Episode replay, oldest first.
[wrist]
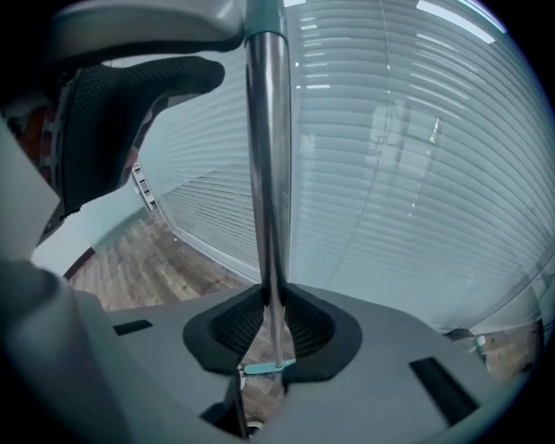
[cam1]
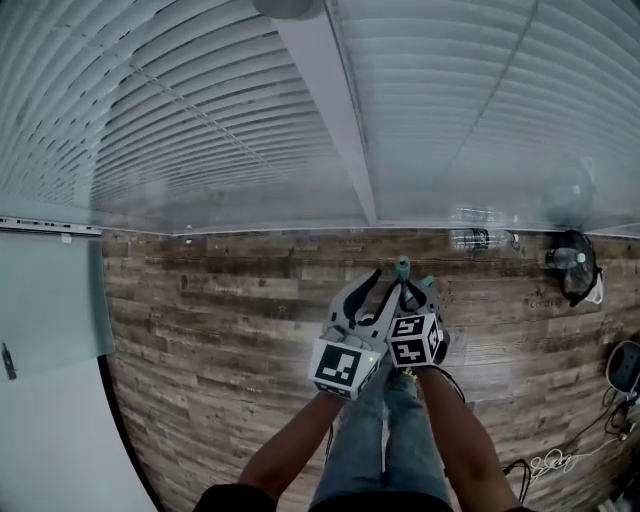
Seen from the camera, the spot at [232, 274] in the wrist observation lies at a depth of 750mm.
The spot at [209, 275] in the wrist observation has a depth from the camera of 740mm.
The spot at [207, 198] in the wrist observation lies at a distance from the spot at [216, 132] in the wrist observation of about 271mm.
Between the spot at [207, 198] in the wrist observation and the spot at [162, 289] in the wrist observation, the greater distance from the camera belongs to the spot at [162, 289] in the wrist observation.
